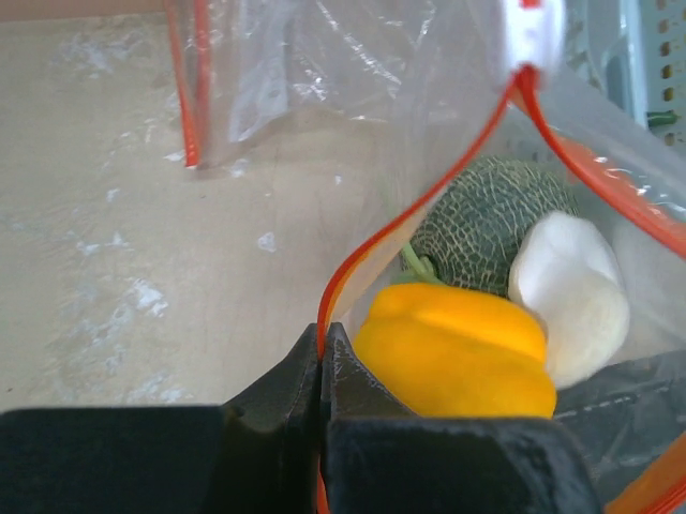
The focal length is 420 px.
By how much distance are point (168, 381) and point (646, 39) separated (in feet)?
1.845

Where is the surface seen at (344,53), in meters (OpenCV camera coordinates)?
(-0.004, -0.189, 0.377)

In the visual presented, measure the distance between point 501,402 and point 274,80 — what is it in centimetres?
32.4

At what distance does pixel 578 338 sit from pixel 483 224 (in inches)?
2.85

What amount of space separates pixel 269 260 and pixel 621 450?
405 millimetres

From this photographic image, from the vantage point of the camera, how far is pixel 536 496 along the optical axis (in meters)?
0.029

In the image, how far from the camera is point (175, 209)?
0.354 m

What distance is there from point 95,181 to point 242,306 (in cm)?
16.0

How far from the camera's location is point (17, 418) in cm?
3.2

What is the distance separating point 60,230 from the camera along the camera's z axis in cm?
33.9

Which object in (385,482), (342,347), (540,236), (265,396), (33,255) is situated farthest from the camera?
(33,255)

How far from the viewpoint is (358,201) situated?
0.380m

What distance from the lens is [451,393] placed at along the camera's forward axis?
0.151 metres

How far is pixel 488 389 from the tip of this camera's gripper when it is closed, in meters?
0.063

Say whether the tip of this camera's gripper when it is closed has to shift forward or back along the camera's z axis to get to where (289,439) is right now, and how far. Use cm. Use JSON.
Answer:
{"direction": "back", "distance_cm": 9.7}

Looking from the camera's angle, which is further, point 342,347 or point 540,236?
point 540,236

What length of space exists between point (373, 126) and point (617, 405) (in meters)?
0.375

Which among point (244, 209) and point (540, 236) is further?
point (244, 209)

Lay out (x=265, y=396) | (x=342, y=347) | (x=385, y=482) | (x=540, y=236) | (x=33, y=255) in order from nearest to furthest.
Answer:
(x=385, y=482), (x=265, y=396), (x=342, y=347), (x=540, y=236), (x=33, y=255)

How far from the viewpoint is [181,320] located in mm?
355

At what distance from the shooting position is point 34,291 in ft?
1.103

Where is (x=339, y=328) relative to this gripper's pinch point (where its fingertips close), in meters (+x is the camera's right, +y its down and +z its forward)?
(0.005, -0.003, -0.013)

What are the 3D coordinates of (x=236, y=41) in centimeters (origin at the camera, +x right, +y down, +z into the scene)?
(-9.7, -19.1, 35.9)

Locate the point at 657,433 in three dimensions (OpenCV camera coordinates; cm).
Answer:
(32.4, 18.0, 43.1)

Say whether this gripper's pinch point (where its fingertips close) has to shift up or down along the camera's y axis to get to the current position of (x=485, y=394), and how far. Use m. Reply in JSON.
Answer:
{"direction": "down", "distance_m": 0.023}

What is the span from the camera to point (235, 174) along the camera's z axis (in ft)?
1.188

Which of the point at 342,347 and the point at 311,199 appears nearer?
the point at 342,347
